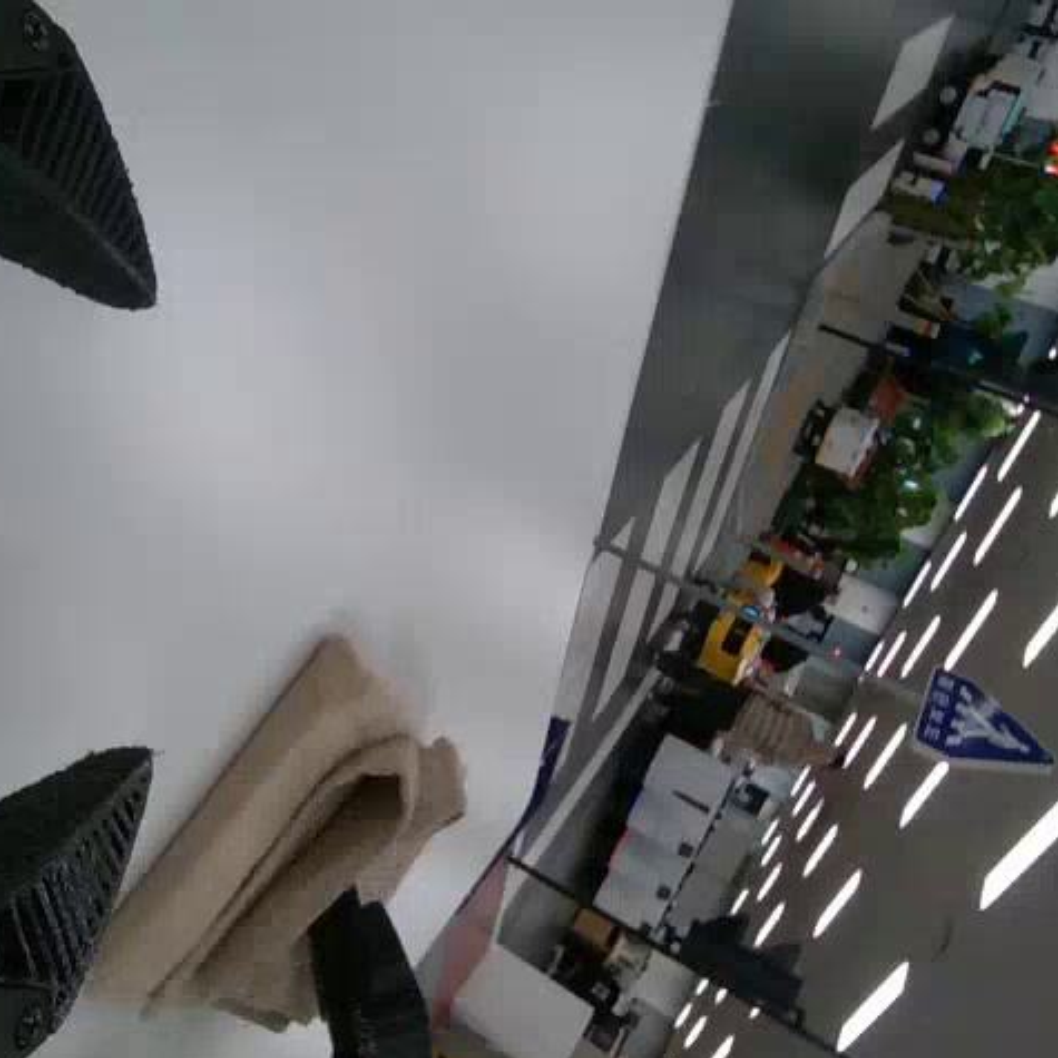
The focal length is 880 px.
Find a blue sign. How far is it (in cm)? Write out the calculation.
Location: (983, 722)
Edge pixels: (920, 706), (1049, 755)
Size in the image = √((1049 - 920)² + (755 - 706)²) = 138 px
True size ≈ 50.3 cm
Distance = focal length · true size / size in the image = 880 · 50.3 / 138 = 320.8 cm
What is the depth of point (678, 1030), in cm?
876.0
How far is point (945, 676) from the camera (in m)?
3.528
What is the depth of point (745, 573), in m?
8.899
